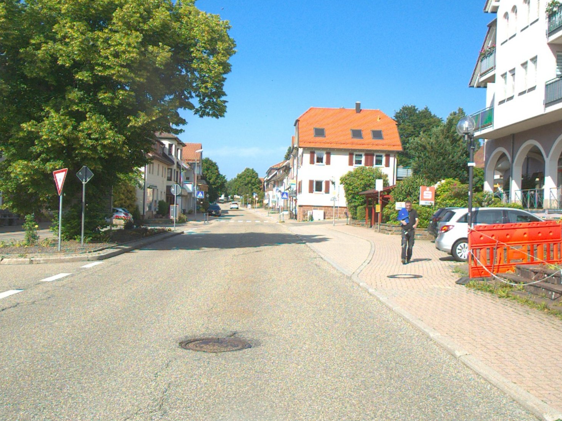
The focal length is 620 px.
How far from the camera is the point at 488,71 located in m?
33.5

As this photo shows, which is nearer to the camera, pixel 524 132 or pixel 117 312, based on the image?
pixel 117 312

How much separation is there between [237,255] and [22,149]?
8619 millimetres

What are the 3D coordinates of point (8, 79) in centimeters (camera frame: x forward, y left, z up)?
(1939, 868, 399)

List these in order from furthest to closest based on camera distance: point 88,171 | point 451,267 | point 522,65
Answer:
point 522,65 → point 88,171 → point 451,267

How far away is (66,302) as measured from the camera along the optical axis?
10126mm

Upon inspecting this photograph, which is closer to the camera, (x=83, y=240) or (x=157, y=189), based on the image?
(x=83, y=240)

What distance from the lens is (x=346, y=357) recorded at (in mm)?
6473

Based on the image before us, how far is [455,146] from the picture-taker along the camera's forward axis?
128ft

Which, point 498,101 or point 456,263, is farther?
point 498,101

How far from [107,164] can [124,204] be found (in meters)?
34.2

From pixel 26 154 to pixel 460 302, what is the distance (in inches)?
591

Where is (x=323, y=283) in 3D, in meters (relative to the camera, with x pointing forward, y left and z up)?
(13.09, -0.89, -1.48)

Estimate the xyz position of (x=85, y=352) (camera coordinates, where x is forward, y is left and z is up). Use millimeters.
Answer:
(6719, 2142, -1491)

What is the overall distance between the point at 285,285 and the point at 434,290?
2990mm

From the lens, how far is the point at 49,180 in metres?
20.4

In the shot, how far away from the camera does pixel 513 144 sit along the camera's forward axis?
112 ft

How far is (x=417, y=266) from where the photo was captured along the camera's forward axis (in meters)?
16.8

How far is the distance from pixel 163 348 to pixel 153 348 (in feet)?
0.40

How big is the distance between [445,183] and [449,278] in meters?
20.2

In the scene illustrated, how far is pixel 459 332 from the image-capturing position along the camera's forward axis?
7709 millimetres

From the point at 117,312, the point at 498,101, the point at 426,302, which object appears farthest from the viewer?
the point at 498,101

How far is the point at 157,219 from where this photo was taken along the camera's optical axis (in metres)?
62.6
